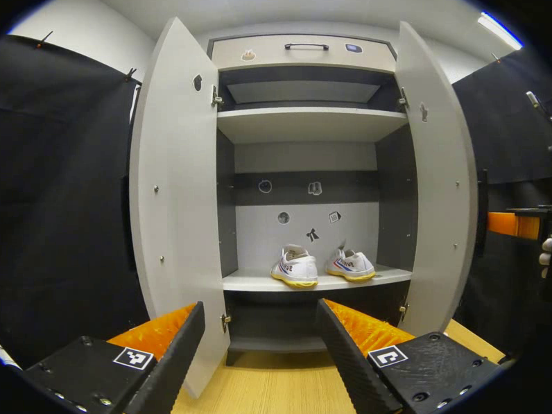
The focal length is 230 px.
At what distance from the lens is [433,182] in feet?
1.348

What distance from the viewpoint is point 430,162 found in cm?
41.3

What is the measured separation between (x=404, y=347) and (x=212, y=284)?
0.426 meters

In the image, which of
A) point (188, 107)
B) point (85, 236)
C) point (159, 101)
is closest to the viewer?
point (159, 101)

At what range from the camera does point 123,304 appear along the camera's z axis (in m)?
0.817

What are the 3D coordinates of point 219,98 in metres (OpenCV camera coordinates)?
(-0.134, -0.301, 0.466)

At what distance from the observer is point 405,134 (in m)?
0.506

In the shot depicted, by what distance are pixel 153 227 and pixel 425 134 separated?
0.580m

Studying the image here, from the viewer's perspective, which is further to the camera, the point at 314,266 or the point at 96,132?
the point at 96,132

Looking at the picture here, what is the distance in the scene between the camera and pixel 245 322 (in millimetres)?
623

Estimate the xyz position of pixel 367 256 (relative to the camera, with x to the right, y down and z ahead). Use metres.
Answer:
(0.332, 0.202, 0.732)

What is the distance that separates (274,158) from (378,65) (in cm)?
47.9

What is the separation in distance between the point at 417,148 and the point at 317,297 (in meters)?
0.656

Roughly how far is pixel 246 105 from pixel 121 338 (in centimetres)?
80.2

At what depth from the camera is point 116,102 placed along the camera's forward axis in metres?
0.850

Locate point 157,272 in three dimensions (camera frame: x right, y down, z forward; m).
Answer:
(-0.148, 0.094, 0.238)

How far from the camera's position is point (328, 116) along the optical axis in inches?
19.34

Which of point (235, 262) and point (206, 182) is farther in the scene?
point (235, 262)

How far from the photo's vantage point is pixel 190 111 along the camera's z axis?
0.345 meters

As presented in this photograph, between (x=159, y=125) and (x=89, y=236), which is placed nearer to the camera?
(x=159, y=125)

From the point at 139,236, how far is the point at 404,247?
2.008ft

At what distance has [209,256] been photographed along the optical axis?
1.396 ft

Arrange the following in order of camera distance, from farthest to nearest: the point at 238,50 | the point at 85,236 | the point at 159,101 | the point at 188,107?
1. the point at 85,236
2. the point at 238,50
3. the point at 188,107
4. the point at 159,101
